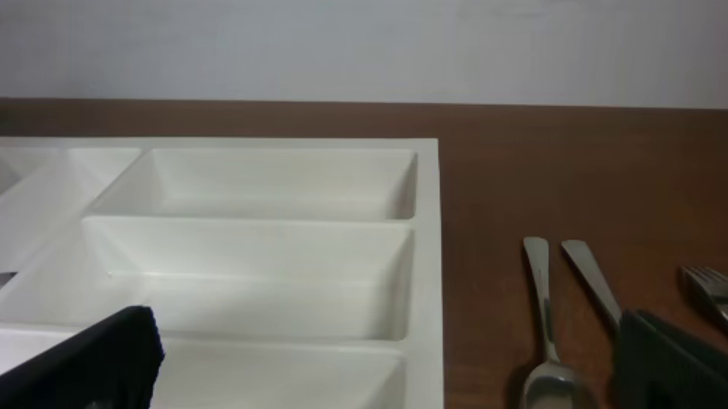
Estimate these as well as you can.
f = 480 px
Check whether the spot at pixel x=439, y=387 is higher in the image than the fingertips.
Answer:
No.
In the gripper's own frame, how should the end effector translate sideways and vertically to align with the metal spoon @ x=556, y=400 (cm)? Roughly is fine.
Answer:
To center the metal spoon @ x=556, y=400 on the tool axis, the gripper moves 10cm right and 16cm down.
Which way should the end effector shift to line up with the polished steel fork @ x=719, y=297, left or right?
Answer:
Right for the polished steel fork @ x=719, y=297.
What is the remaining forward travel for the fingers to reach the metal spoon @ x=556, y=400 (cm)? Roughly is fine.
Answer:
Roughly 11cm ahead of the tips.
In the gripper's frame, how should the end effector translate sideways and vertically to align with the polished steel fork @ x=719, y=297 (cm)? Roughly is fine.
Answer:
It's 22cm right and 14cm down in the gripper's frame.
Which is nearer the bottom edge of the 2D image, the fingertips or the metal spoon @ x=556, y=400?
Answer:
The metal spoon @ x=556, y=400 is nearer the bottom of the 2D image than the fingertips.
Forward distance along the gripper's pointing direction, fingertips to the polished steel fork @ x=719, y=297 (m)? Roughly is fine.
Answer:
Close to 0.17m.
